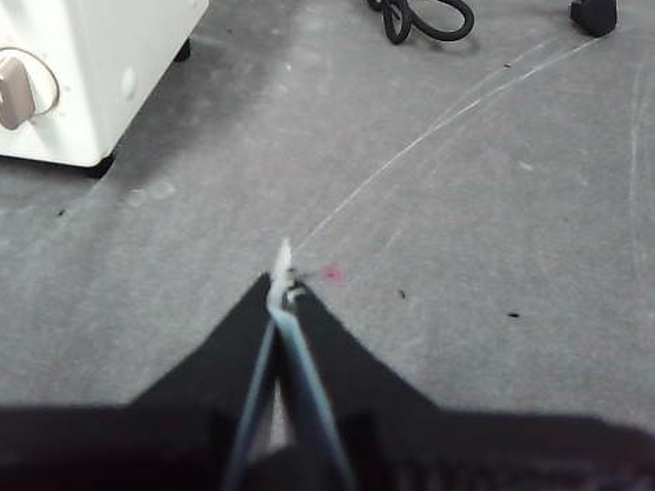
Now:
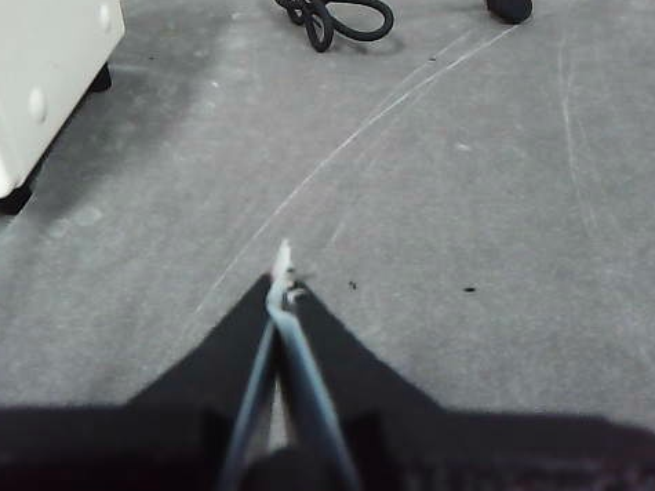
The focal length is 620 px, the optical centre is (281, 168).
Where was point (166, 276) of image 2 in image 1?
[230, 259]
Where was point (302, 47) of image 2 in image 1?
[377, 37]
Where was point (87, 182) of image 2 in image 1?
[163, 155]
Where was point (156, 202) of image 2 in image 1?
[225, 183]
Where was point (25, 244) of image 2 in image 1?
[105, 210]
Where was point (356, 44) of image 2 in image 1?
[432, 41]
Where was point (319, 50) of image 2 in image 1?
[394, 42]
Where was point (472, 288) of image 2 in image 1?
[516, 314]
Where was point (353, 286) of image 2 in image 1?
[402, 295]
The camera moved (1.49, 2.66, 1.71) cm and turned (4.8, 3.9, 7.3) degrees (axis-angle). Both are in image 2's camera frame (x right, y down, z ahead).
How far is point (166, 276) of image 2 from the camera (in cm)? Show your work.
Same point in image 1: (230, 259)
Lens distortion: small
Without the rotation = (230, 259) rotated by (-4.8, -3.9, -7.3) degrees = (202, 322)
Shift in y = 322 − 276 = 46 px
Pixels from centre = 322 − 168 = 154 px
Depth = (focal length × move down − pixels from centre × move ahead) ÷ shift = (620 × 2.66 − 154 × 1.71) ÷ 46 = (1649.2 − 263.34) ÷ 46 = 1385.86 ÷ 46 = 30.1 cm
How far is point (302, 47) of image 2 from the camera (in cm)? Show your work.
Same point in image 1: (377, 37)
Lens distortion: small
Without the rotation = (377, 37) rotated by (-4.8, -3.9, -7.3) degrees = (319, 83)
Shift in y = 83 − 47 = 36 px
Pixels from centre = 83 − 168 = -85 px
Depth = (focal length × move down − pixels from centre × move ahead) ÷ shift = (620 × 2.66 − (-85) × 1.71) ÷ 36 = (1649.2 − (-145.35)) ÷ 36 = 1794.55 ÷ 36 = 49.8 cm
